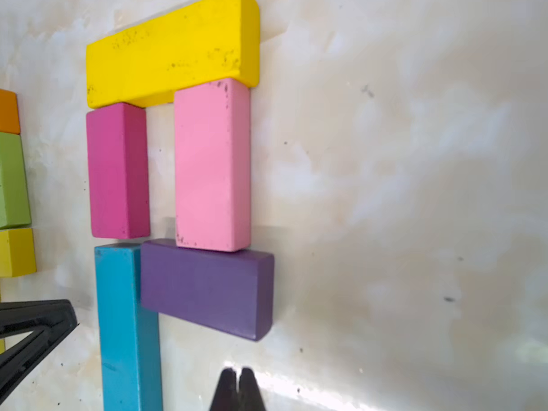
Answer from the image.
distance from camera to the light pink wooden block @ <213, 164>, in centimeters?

That's 11.7 cm.

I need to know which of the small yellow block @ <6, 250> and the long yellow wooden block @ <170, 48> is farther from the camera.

It would be the small yellow block.

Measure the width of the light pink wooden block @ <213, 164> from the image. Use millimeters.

Roughly 31 mm.

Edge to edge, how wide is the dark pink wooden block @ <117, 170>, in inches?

My estimate is 1.2 in.

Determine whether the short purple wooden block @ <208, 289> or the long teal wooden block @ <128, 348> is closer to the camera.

The short purple wooden block, I think.

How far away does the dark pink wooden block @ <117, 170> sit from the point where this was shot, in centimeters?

14.5 cm or so.

